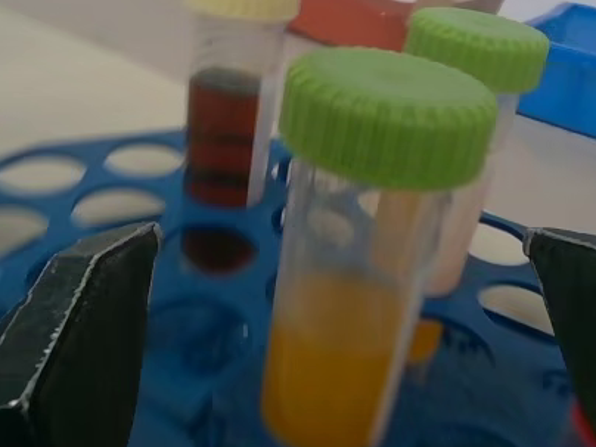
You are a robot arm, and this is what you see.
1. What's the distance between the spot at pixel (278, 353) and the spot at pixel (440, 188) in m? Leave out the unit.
0.049
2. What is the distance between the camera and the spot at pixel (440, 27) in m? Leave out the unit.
0.139
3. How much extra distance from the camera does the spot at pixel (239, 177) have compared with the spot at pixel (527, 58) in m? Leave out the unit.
0.057
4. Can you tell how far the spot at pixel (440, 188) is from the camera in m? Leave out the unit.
0.095
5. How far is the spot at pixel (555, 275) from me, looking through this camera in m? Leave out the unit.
0.092
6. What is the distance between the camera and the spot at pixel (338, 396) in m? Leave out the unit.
0.117
